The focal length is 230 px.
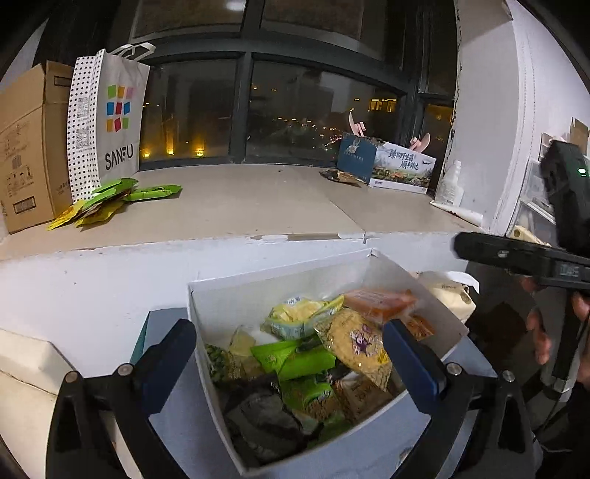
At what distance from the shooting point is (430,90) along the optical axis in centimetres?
66.5

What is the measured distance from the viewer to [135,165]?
1.992 feet

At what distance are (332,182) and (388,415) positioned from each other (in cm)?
60.3

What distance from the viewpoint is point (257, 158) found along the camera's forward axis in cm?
77.0

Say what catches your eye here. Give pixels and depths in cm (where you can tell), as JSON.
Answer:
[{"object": "round yellow cracker pack", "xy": [354, 343], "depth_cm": 20.8}, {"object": "cardboard carton", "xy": [26, 147]}, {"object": "SANFU paper bag", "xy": [107, 122]}, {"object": "stone window ledge", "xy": [258, 206]}, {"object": "white cardboard box", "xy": [280, 275], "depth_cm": 28.8}, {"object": "printed box", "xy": [402, 170], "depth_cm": 66.9}]

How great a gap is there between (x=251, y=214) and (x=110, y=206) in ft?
0.959

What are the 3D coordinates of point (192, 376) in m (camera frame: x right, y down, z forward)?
(-0.130, 0.161, 0.250)

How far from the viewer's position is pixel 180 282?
1.054 feet

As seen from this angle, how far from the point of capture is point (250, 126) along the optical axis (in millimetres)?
707

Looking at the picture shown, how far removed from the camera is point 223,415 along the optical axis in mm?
164

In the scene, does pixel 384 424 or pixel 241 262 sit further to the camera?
pixel 241 262

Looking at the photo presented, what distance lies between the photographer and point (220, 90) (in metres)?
0.599

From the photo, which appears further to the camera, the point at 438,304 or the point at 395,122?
the point at 395,122

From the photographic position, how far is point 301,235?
1.139ft

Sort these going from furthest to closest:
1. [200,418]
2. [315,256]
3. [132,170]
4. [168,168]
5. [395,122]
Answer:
[395,122] > [168,168] > [132,170] > [315,256] > [200,418]

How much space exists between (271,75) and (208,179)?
46.3 cm

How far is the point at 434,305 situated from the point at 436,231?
0.262m

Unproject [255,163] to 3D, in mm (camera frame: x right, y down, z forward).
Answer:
(-129, -331, 769)
